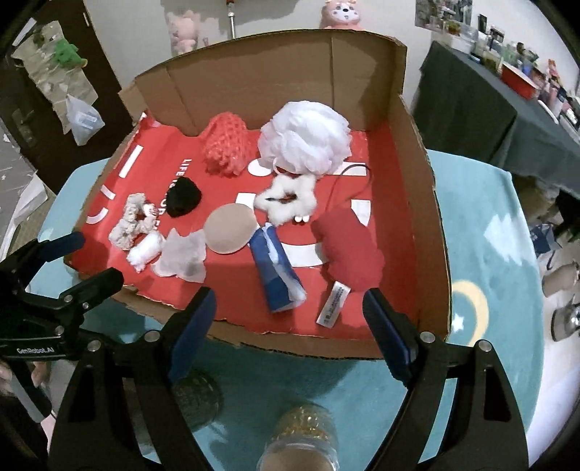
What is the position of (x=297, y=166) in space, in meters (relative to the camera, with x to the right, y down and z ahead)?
(0.009, -0.063, 0.211)

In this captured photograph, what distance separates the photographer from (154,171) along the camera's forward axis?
0.27 meters

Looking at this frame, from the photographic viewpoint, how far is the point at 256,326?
160mm

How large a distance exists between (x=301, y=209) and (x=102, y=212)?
0.839 ft

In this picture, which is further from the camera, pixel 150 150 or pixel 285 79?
pixel 150 150

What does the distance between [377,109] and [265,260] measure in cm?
22.2

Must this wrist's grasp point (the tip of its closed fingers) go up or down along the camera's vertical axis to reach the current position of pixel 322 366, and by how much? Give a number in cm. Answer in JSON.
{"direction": "down", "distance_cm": 6.7}

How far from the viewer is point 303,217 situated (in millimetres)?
197

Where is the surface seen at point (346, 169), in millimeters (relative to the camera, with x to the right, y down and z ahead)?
(65, -69, 237)

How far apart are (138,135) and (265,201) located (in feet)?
0.78

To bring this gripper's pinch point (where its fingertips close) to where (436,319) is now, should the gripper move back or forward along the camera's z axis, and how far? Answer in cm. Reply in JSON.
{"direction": "back", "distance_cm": 3.1}

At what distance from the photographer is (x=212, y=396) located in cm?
13.6

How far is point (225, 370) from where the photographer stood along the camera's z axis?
0.15 m

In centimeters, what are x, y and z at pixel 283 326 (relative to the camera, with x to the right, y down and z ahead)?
(-0.4, 7.4, 16.2)

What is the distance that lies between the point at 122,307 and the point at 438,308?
11.32 inches

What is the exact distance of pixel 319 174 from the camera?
0.21m

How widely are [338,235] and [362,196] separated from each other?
0.240 feet

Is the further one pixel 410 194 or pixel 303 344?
pixel 410 194

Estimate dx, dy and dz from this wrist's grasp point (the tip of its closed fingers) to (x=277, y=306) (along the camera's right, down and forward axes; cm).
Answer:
(-0.9, 2.0, 3.2)

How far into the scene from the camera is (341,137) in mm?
201

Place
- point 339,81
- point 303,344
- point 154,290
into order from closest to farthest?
point 303,344, point 154,290, point 339,81

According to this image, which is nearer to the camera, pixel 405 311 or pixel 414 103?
pixel 405 311

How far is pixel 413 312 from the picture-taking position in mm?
135

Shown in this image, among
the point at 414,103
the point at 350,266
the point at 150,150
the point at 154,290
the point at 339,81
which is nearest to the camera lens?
the point at 350,266

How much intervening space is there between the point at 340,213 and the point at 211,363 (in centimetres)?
16.7

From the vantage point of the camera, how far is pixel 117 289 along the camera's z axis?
0.12 m

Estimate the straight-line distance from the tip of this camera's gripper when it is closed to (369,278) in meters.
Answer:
0.06
